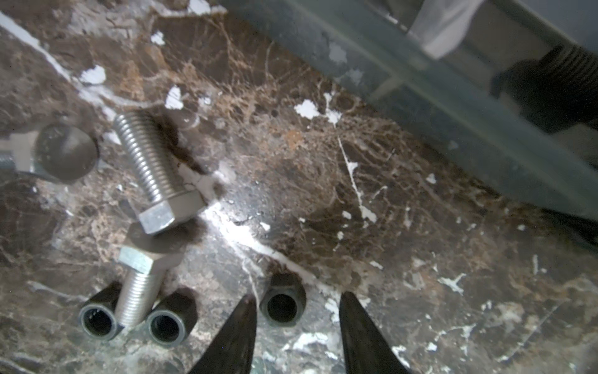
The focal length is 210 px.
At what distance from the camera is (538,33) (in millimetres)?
90

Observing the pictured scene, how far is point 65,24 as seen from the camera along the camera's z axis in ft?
0.31

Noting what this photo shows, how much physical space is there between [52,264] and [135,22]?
127 millimetres

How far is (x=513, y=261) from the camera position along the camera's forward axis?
107 millimetres

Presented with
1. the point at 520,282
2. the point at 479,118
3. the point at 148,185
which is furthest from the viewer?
the point at 520,282

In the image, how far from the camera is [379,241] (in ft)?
0.35

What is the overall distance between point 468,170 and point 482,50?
4.9 centimetres

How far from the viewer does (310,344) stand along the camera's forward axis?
11.8cm

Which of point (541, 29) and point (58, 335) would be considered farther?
point (58, 335)

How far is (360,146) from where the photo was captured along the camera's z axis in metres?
0.10

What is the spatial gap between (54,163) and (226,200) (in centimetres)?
7.0

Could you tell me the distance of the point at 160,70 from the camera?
9.8 cm

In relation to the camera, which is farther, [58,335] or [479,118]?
[58,335]

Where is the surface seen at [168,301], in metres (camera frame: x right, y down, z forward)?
(-0.068, 0.056, 0.109)

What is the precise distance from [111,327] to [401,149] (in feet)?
0.55

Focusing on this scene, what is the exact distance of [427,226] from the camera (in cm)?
10.6

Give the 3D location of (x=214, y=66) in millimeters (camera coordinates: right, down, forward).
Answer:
(-39, -51, 97)

